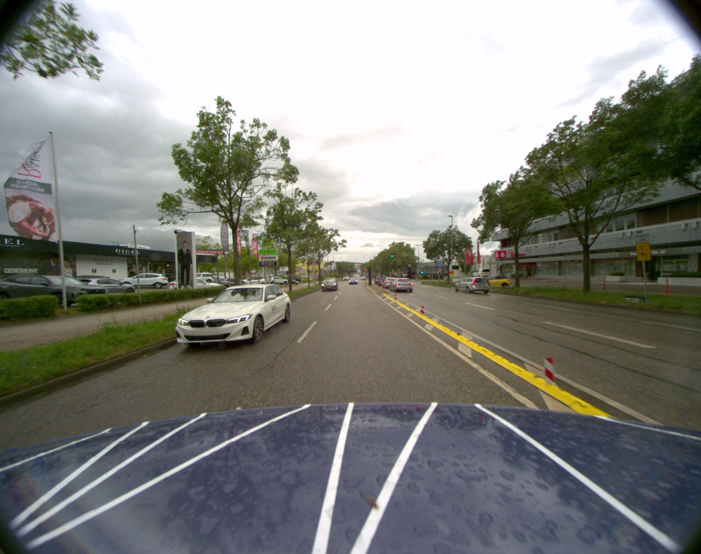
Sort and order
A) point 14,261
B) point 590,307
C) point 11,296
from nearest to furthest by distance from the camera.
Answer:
point 11,296, point 590,307, point 14,261

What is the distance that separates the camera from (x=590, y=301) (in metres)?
14.2

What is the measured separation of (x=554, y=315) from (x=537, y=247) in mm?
38116

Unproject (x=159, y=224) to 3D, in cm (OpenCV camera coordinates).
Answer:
(-861, -247, 1101)

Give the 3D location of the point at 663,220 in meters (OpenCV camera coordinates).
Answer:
(30.00, -5.67, 23.71)

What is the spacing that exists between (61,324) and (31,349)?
17.0ft

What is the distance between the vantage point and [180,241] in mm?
19052

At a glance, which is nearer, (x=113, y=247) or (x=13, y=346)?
(x=13, y=346)

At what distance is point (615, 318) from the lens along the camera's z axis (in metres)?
9.90

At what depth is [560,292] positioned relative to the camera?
18917mm

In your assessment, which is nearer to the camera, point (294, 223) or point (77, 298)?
point (77, 298)

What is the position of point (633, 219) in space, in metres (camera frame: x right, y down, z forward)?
(30.26, -6.45, 26.42)

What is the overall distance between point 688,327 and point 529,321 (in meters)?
4.62

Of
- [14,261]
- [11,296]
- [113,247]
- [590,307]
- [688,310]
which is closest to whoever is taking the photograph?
[688,310]

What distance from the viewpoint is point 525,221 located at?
73.1ft

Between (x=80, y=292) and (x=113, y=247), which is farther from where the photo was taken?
(x=113, y=247)

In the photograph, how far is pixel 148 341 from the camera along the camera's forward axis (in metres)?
6.19

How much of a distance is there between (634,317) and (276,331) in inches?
567

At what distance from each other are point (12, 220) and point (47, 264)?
750 inches

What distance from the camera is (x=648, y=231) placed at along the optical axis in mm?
25021

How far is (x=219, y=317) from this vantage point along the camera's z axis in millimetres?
5811

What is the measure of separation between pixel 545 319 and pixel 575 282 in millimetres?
31215

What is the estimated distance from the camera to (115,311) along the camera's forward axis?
11.8 meters
